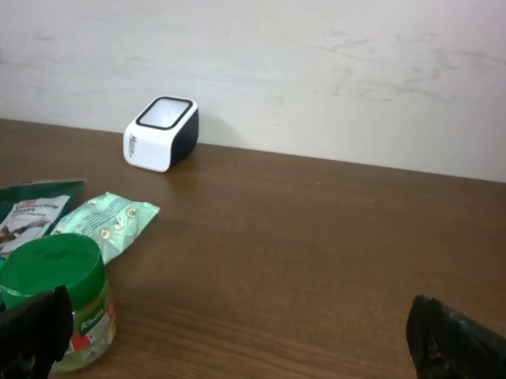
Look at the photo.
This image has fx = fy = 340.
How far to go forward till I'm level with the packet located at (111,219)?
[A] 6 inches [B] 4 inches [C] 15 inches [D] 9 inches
[D] 9 inches
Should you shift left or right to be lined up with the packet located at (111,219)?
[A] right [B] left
[B] left
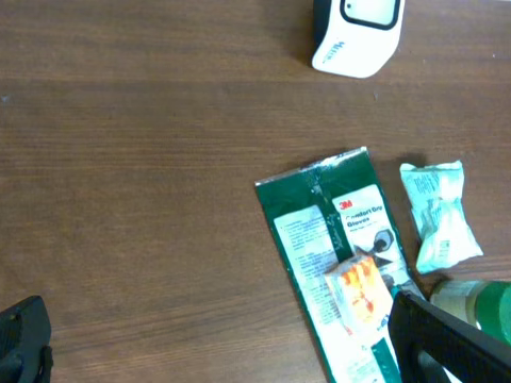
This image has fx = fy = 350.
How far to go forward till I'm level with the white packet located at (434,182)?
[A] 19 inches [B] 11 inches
[B] 11 inches
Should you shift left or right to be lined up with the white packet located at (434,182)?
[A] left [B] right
[B] right
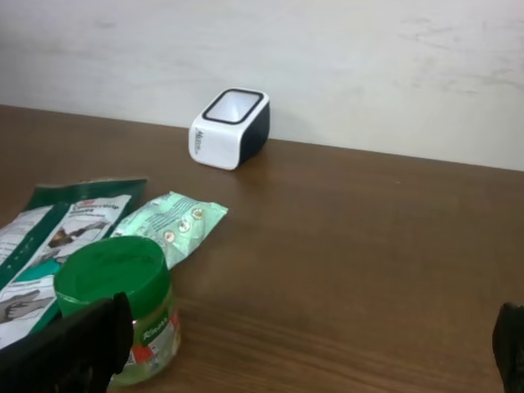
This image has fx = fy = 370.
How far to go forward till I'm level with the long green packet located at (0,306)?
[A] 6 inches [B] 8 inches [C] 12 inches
[A] 6 inches
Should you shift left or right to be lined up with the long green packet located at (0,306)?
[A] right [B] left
[B] left
